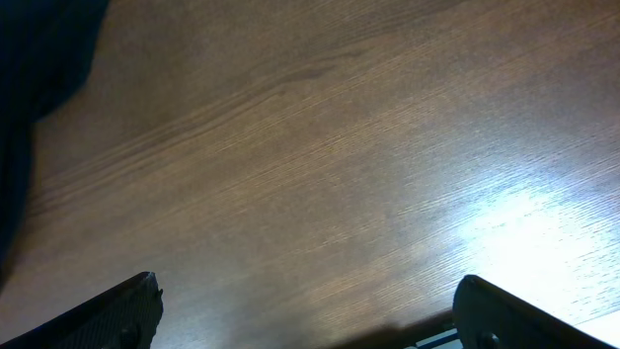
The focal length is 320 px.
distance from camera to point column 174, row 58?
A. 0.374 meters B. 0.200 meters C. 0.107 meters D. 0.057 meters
A.
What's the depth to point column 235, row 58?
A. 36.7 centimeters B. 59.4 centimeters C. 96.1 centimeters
A.
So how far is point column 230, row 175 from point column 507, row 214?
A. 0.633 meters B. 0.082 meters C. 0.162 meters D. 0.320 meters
D.
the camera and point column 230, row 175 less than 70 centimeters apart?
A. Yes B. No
A.
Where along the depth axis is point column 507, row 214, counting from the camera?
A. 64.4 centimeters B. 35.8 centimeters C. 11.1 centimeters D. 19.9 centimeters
B.
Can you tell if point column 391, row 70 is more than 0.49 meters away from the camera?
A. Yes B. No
B.
